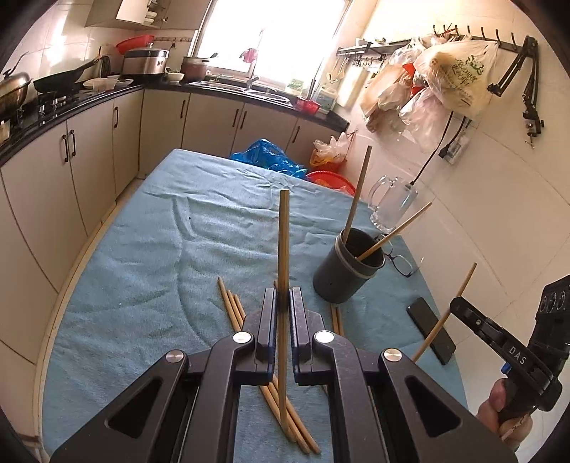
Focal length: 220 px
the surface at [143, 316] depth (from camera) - 0.214 meters
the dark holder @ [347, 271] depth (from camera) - 0.292 meters
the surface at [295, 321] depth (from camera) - 0.088 meters
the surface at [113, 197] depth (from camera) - 1.099 meters
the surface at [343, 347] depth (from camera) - 0.069 meters
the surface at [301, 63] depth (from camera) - 1.466 meters
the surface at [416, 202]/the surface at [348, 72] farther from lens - The surface at [348, 72]
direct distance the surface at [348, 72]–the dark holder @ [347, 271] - 1.767 meters
